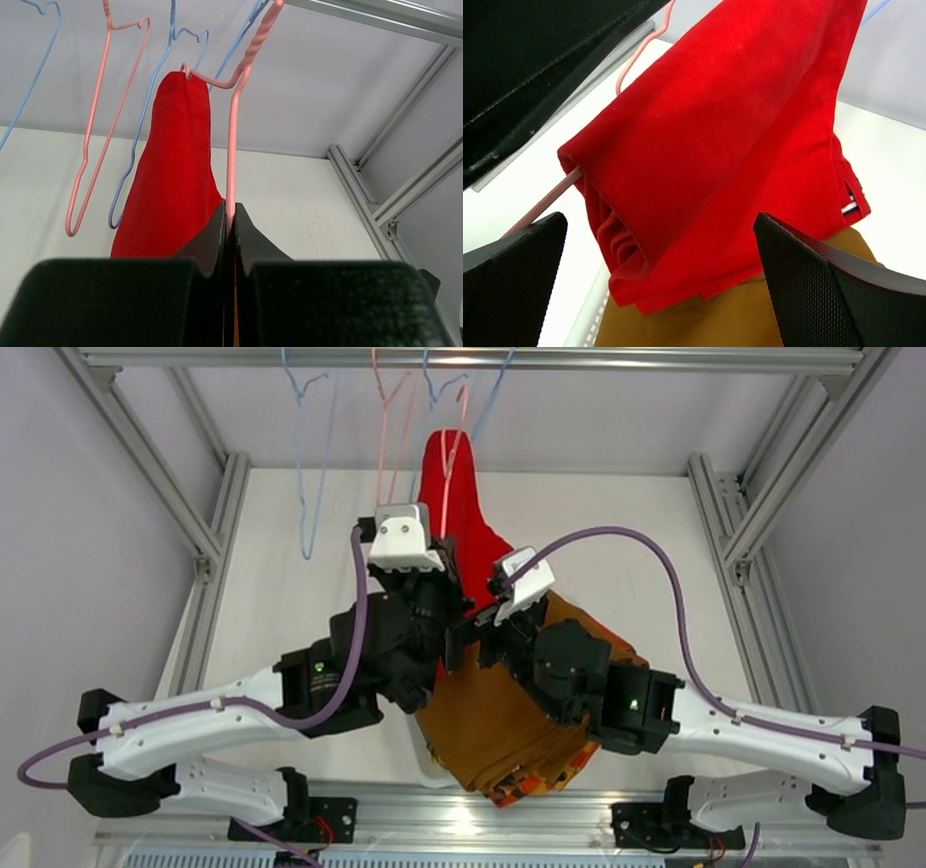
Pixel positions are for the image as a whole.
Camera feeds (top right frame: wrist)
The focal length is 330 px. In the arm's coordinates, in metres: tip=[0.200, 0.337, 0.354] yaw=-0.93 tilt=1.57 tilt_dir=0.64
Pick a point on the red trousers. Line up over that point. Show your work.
Red trousers: at (743, 121)
Where the gripper would land: (661, 218)
Gap right in the picture ≈ 0.047 m
Gap up in the picture ≈ 0.067 m
Picture right, in the arm's axes = (cos(yaw), sin(yaw)) = (cos(-0.93), sin(-0.93)) = (0.598, -0.802)
Picture up, in the arm's axes = (-sin(yaw), cos(yaw)) = (0.802, 0.598)
Move = gap right * picture right + gap up * picture up = 0.047 * (0.598, -0.802) + 0.067 * (0.802, 0.598) = (0.082, 0.002) m
Target = tip + move = (0.200, 0.337) + (0.082, 0.002) = (0.282, 0.339) m
Length of the move = sqrt(0.082^2 + 0.002^2) = 0.082 m
Already lined up (within 0.02 m)? 0.082 >= 0.02, so no
